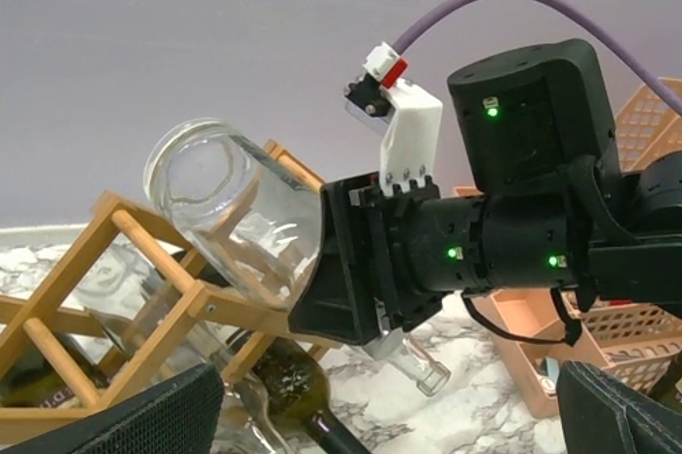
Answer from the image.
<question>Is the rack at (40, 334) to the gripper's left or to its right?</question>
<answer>Left.</answer>
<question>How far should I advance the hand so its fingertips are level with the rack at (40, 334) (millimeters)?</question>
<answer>~173 mm.</answer>
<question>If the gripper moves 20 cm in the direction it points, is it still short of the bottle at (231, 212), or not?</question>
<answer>Yep.</answer>
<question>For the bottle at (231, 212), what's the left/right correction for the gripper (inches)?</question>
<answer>5.0 in left.</answer>
